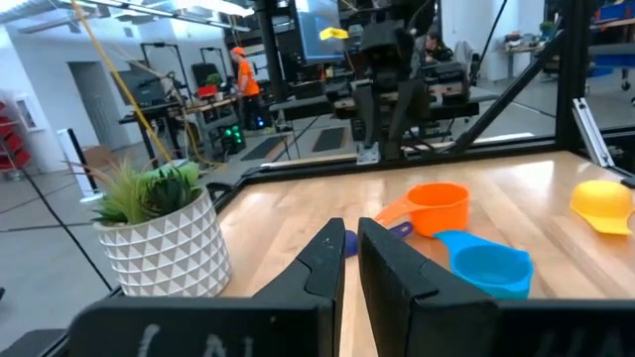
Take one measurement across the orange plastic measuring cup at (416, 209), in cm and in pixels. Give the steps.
True size: about 11.0 cm
Edge pixels: (383, 209), (467, 209)
Size in the image = 467 - 383 = 84 px
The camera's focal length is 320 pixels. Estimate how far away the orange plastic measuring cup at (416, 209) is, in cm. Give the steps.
Distance from the camera = focal length * true size / size in the image = 320 * 11.0 / 84 = 41.9 cm
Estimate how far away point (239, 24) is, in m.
5.505
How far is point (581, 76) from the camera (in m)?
0.621
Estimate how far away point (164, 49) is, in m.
5.204
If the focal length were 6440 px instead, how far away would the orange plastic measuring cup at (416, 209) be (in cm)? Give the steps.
Distance from the camera = focal length * true size / size in the image = 6440 * 11.0 / 84 = 843.3 cm
